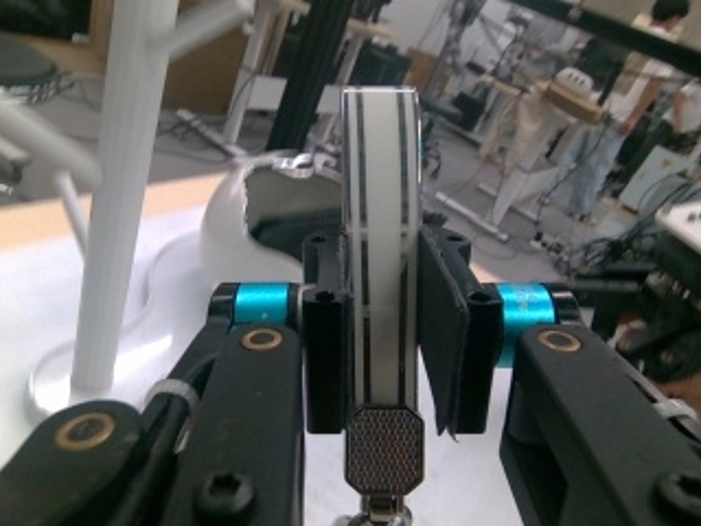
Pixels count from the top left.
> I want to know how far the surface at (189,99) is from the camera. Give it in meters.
Approximately 2.5 meters
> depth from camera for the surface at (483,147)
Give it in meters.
Approximately 4.1 meters
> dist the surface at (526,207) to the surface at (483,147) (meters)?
Approximately 1.0 meters
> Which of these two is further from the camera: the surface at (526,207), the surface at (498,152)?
The surface at (498,152)
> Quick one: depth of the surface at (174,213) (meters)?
Approximately 0.4 meters
